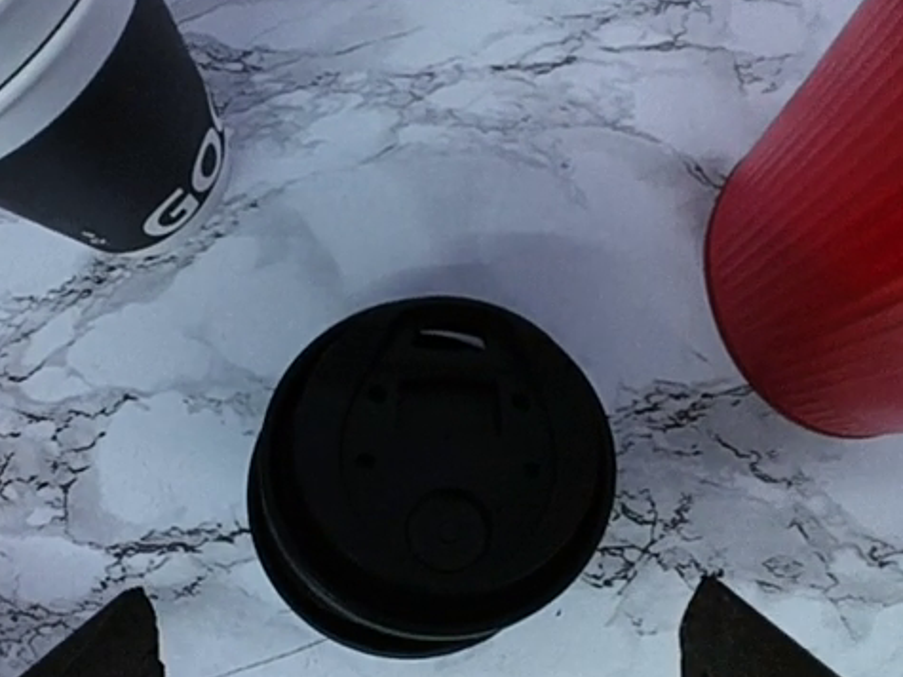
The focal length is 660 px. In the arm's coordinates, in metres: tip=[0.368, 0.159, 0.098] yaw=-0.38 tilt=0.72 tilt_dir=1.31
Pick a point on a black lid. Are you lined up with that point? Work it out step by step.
Black lid: at (432, 482)
Where the gripper would land if it went straight down: (439, 589)
Offset right in the picture ≈ -0.001 m
Offset up in the picture ≈ 0.024 m
Picture right, in the arm's axes = (cos(yaw), sin(yaw)) = (cos(-0.38), sin(-0.38)) = (0.929, -0.371)
Picture up, in the arm's axes = (-sin(yaw), cos(yaw)) = (0.371, 0.929)
Move = offset right × picture right + offset up × picture up = -0.001 × (0.929, -0.371) + 0.024 × (0.371, 0.929) = (0.008, 0.023) m
Goal = tip + move = (0.368, 0.159) + (0.008, 0.023) = (0.376, 0.182) m
Length of the move = √(0.008² + 0.023²) = 0.024 m
Lined up (within 0.02 m)? 0.024 ≥ 0.02, so no
